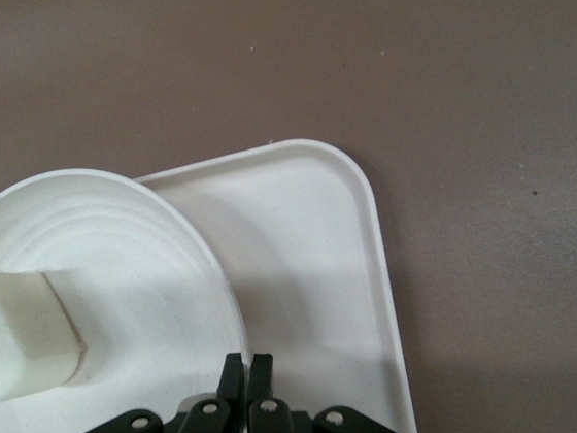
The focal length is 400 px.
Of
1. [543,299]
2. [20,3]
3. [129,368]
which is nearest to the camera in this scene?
[543,299]

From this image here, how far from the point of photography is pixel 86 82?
0.741 feet

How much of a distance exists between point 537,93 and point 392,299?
102 millimetres

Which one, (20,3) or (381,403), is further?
(20,3)

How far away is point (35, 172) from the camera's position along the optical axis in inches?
8.89

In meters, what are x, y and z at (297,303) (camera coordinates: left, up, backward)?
(-0.004, -0.038, -0.171)

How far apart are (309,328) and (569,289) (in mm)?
100

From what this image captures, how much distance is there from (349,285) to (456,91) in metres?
0.094

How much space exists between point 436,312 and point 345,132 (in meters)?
0.086

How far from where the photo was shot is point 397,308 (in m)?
0.165

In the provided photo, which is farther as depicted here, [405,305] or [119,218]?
[119,218]

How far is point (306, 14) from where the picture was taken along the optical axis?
0.643 feet

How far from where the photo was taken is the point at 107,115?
0.716ft

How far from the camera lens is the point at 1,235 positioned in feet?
0.631

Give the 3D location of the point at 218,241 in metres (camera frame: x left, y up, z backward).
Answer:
(0.032, -0.012, -0.184)

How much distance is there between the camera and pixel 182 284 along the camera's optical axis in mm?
179

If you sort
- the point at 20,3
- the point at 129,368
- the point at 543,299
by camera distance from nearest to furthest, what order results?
the point at 543,299 < the point at 129,368 < the point at 20,3

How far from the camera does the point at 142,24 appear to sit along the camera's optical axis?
0.221m

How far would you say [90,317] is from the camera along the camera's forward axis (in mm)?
192

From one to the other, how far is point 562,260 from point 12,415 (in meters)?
0.266

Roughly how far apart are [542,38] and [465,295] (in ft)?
0.359

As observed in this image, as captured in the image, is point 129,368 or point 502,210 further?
point 129,368

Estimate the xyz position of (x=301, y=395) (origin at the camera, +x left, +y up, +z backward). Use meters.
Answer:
(-0.005, -0.075, -0.165)
